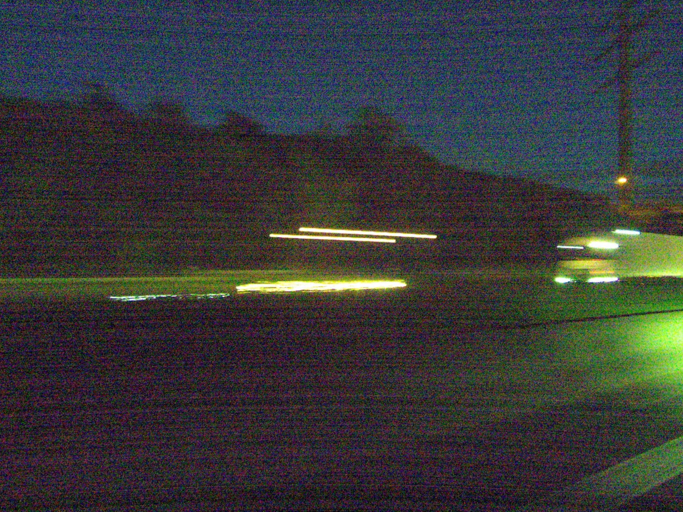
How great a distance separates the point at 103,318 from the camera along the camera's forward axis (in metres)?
2.71

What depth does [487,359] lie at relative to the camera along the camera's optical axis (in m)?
4.06

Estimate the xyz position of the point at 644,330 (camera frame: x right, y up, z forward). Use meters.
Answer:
(4.09, -0.96, 5.75)

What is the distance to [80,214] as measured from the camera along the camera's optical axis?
75.7ft

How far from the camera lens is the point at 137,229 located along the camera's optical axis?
22138 mm

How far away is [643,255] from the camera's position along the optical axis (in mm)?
29045

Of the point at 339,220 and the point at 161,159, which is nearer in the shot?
the point at 339,220

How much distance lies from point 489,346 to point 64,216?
24837 millimetres

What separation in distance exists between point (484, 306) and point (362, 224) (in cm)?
2873

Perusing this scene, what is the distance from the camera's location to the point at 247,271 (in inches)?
1018

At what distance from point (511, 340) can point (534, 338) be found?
395mm

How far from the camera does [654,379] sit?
5.33 m

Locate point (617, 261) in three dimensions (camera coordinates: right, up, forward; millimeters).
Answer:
(17761, -336, 27449)

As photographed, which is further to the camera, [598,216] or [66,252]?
[598,216]

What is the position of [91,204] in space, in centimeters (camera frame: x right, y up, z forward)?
(-1417, 282, 2350)

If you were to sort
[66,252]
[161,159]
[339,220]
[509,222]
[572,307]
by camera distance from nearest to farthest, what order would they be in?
[572,307] → [66,252] → [339,220] → [161,159] → [509,222]

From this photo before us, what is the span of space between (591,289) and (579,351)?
137 centimetres

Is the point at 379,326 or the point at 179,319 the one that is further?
the point at 379,326

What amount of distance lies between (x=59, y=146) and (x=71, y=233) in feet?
35.5

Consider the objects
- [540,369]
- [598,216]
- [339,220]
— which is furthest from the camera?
[598,216]

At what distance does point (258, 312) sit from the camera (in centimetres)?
328

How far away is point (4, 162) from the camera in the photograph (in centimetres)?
3255

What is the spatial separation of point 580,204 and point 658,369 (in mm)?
75665
